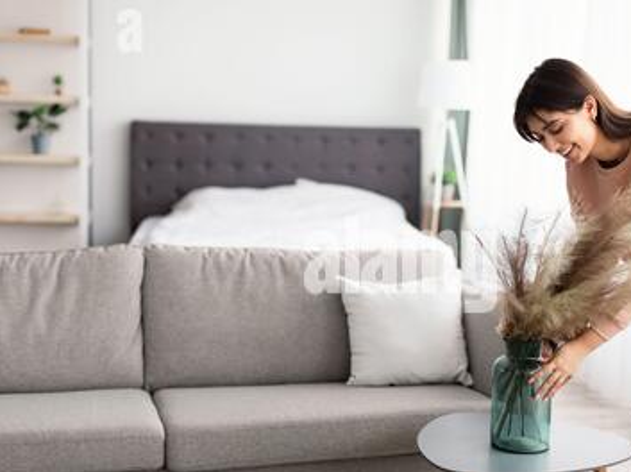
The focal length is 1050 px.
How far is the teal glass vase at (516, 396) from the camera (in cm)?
222.1
